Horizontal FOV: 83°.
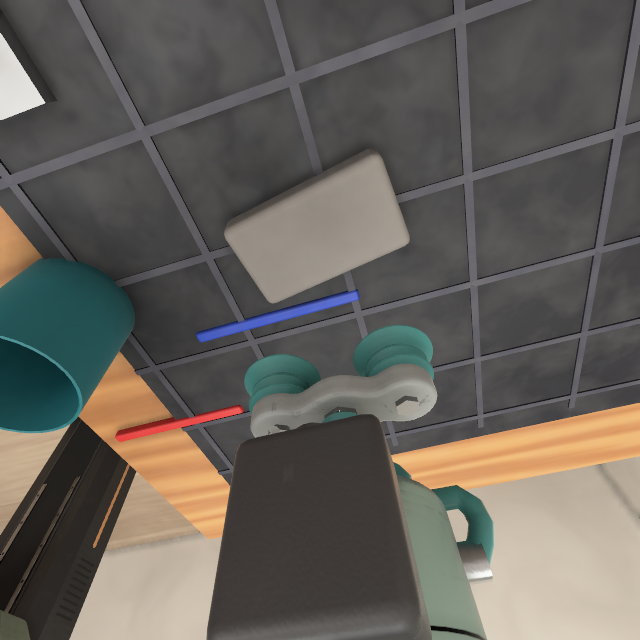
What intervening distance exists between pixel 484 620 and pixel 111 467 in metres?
1.594

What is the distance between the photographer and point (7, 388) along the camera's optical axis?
268 mm

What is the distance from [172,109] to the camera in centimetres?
22.5

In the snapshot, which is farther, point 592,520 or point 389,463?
point 592,520

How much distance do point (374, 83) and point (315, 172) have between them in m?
0.063

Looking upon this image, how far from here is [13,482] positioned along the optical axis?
177.1 centimetres

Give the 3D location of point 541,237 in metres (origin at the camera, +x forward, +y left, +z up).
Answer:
(0.287, -0.175, 0.065)

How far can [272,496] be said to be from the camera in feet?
0.215

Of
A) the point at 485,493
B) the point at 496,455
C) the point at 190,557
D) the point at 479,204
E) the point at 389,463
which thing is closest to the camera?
the point at 389,463

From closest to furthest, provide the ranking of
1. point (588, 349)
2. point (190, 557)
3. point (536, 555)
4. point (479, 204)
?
point (479, 204), point (588, 349), point (536, 555), point (190, 557)

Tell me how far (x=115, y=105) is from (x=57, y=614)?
0.849 m

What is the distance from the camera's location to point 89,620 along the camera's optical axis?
1.932 m

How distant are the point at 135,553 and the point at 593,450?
2.537 m

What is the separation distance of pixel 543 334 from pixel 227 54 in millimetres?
343

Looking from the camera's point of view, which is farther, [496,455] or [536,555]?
[536,555]

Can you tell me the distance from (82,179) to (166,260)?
74mm

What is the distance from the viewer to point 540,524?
169.1 centimetres

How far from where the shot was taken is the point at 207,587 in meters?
1.892

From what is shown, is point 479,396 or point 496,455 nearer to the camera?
point 479,396

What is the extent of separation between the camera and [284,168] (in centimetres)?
24.8

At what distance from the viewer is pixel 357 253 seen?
0.265 m

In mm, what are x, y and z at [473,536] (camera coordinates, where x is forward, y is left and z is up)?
(90, -38, -54)

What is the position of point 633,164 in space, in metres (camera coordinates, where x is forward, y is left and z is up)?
(0.257, -0.223, 0.110)
